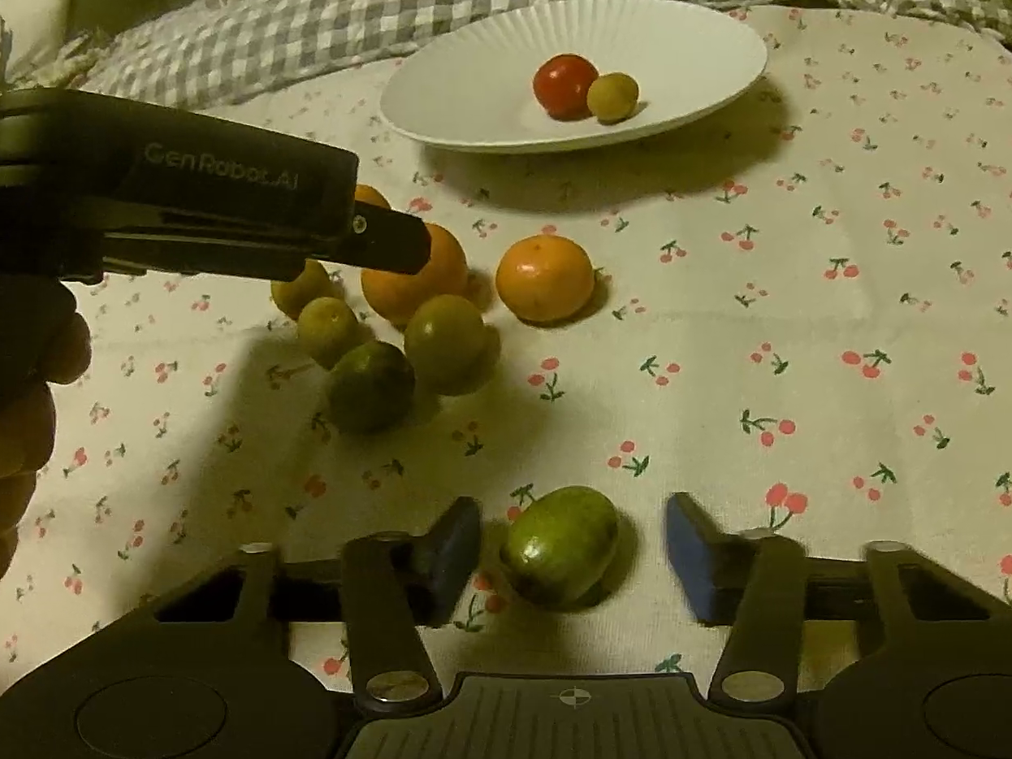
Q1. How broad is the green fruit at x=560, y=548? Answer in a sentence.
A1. The width of the green fruit at x=560, y=548 is 3 cm.

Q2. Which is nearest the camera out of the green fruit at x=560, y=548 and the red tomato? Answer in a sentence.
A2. In this photo, of the green fruit at x=560, y=548 and the red tomato, the one closer to the camera is the green fruit.

